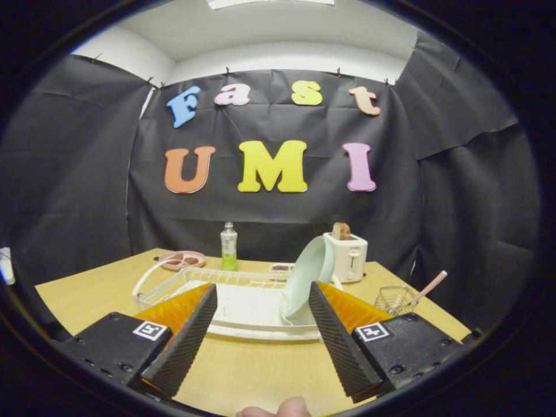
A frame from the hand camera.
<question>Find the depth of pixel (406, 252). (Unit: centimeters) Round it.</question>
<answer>87 centimeters from the camera.</answer>
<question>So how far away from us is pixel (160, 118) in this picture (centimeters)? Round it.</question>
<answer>Its depth is about 88 centimeters.</answer>
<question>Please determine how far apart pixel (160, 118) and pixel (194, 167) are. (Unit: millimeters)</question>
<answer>Somewhere around 515 millimeters.</answer>
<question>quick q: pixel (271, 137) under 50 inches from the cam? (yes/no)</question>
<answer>Yes.</answer>
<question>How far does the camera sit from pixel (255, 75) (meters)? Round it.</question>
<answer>About 0.91 meters.</answer>
